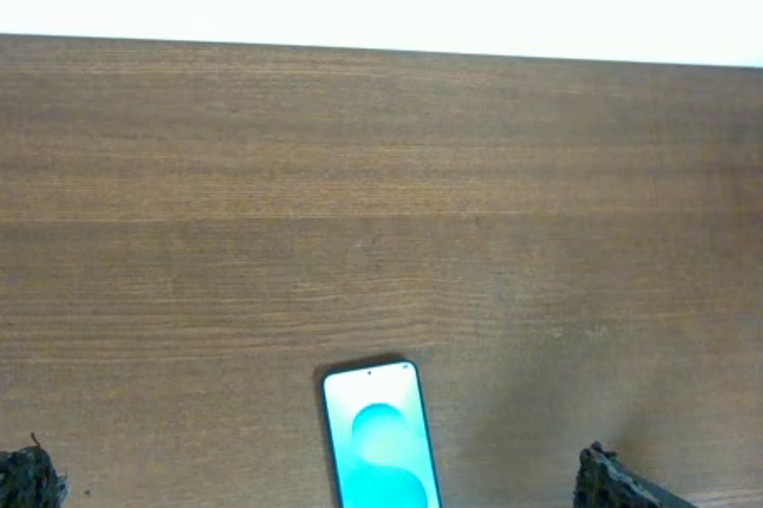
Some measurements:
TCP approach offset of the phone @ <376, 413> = 25.7 cm.
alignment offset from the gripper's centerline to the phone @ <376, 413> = 3.7 cm right; 19.1 cm down.
